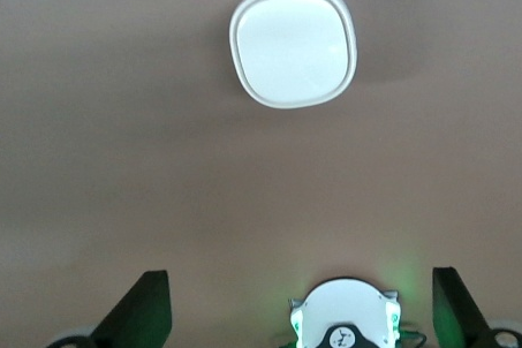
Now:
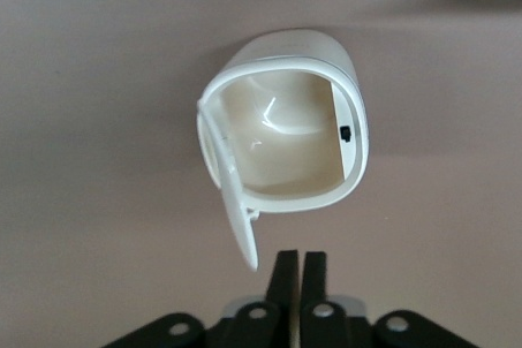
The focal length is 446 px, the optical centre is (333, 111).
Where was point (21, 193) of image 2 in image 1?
[77, 132]
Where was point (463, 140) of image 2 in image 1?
[437, 67]
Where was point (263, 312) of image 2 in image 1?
on the gripper
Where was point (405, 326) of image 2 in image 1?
on the gripper
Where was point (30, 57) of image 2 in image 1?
[88, 13]
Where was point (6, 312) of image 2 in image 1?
[63, 243]
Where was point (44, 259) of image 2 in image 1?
[95, 192]
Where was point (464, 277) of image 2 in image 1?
[449, 192]
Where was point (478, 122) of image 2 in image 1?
[448, 52]
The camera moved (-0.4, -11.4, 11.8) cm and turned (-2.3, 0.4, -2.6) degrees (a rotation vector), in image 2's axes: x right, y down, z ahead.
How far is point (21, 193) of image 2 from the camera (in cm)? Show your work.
Match in image 1: (77, 132)
Lens distortion: small
With the camera's turn undone = (77, 132) rotated by (2.3, -0.4, 2.6) degrees = (73, 102)
Shift in y = 102 - 193 = -91 px
Pixels from centre = 102 - 111 = -9 px
Depth = (focal length * move down - pixels from centre * move ahead) / shift = (446 * (-11.4) - (-9) * 11.8) / (-91) = (-5084.4 - (-106.2)) / (-91) = -4978.2 / (-91) = 54.7 cm
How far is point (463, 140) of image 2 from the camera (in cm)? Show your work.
Match in image 1: (437, 67)
Lens distortion: small
With the camera's turn undone = (437, 67) rotated by (2.3, -0.4, 2.6) degrees = (436, 54)
Shift in y = 54 - 140 = -86 px
Pixels from centre = 54 - 111 = -57 px
Depth = (focal length * move down - pixels from centre * move ahead) / shift = (446 * (-11.4) - (-57) * 11.8) / (-86) = (-5084.4 - (-672.6)) / (-86) = -4411.8 / (-86) = 51.3 cm
